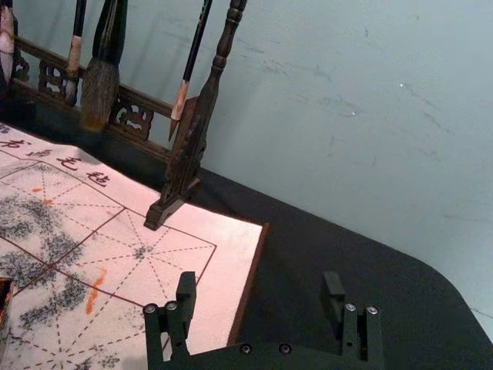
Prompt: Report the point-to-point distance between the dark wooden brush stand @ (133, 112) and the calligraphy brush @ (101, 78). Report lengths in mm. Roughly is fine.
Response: 46

